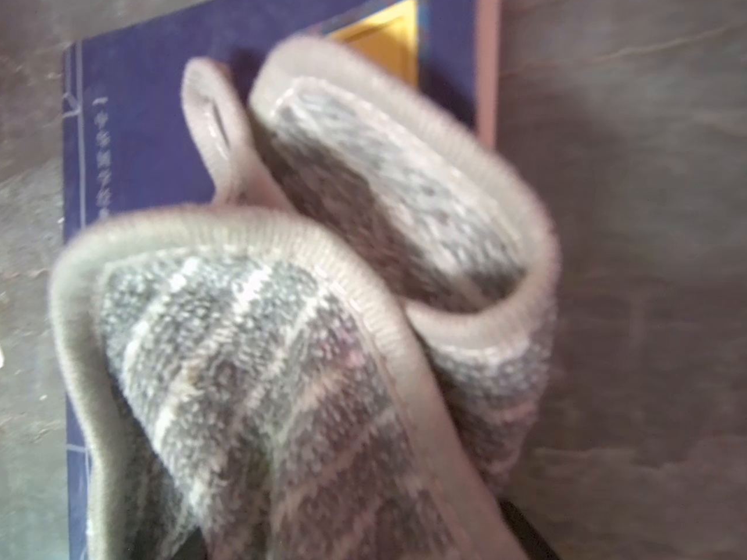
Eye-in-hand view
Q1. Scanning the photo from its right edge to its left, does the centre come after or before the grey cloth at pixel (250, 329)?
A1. before

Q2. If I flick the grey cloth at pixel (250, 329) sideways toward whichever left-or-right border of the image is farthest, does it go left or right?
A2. right

